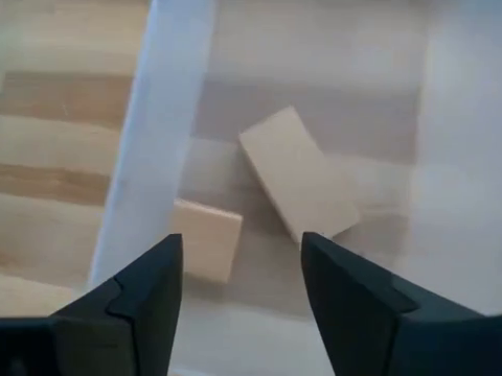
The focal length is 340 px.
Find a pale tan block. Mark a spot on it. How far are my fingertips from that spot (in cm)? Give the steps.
Where the fingertips would meet: pixel (246, 246), depth ≈ 10.9 cm
Pale tan block: pixel (310, 191), depth ≈ 15.8 cm
Forward = object depth - fingertip depth = 15.8 - 10.9 = 4.9 cm
Right of the fingertips ≈ 3.5 cm
Down from the fingertips ≈ -1.7 cm
Straight-line distance = sqrt(forward^2 + right^2 + down^2) = sqrt(4.9^2 + 3.5^2 + (-1.7)^2) = 6.3 cm
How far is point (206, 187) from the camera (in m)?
0.182
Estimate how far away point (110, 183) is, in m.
0.188
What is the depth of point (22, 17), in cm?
20.3
